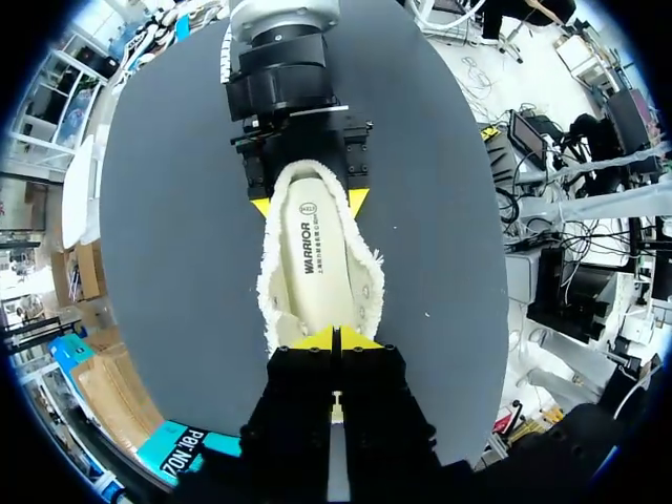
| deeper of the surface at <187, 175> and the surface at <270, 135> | the surface at <187, 175> |
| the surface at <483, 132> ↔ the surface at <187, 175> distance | 133.3 centimeters |
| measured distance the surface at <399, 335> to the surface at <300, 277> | 13.6 centimeters |
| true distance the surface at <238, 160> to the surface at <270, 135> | 8.1 centimeters |
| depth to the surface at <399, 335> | 24.4 centimeters |
